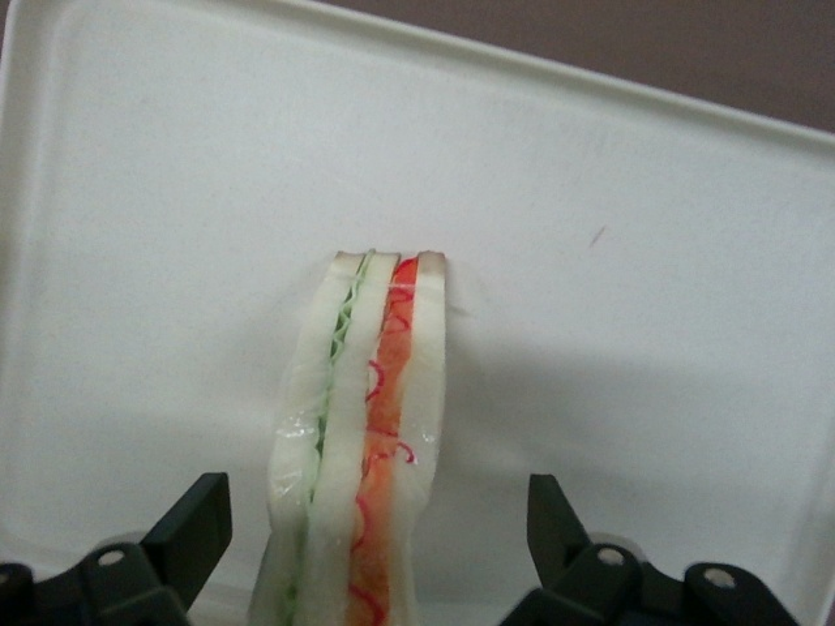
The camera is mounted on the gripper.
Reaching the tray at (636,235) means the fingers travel 100 millimetres to the right, 79 millimetres up and 55 millimetres forward.
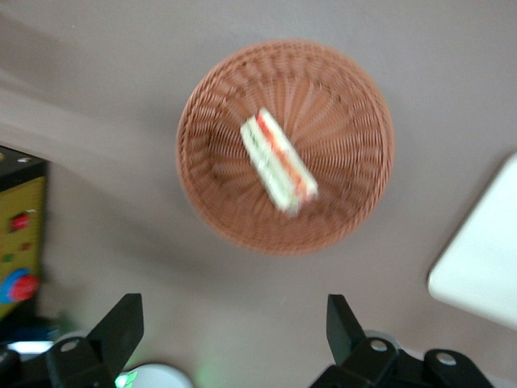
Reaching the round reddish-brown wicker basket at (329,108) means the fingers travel 111 millimetres to the right, 130 millimetres up and 305 millimetres forward.
